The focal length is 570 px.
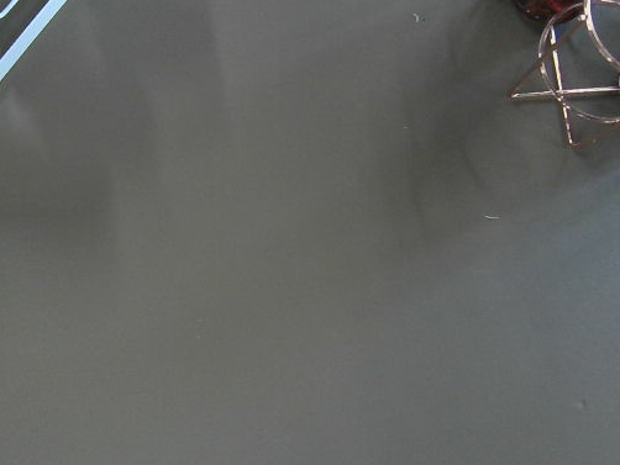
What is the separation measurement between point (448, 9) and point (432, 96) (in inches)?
2.89

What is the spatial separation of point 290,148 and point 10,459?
285 millimetres

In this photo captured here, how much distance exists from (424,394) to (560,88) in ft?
0.82

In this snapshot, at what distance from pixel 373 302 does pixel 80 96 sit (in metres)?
0.26

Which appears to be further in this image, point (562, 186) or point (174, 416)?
point (562, 186)

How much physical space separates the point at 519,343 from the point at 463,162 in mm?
134

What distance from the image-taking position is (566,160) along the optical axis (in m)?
0.43

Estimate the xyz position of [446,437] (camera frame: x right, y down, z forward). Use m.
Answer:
(0.092, 0.138, 0.393)

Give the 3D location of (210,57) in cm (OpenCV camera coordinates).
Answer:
(-7.5, -13.2, 42.8)

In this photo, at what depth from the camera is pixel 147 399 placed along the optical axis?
1.265ft

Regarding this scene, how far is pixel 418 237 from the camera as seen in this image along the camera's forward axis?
414 millimetres

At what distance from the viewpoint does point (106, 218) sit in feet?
1.32

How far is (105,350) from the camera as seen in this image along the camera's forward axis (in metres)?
0.39

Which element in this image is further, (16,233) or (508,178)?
(508,178)

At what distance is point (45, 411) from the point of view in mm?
380

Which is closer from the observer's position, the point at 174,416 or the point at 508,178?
the point at 174,416

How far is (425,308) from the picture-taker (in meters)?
0.41

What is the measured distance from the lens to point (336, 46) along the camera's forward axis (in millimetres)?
435

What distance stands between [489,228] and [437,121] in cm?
8.7

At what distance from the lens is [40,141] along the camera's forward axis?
1.346 ft

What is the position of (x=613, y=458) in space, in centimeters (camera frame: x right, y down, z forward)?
(20.4, 15.2, 39.7)
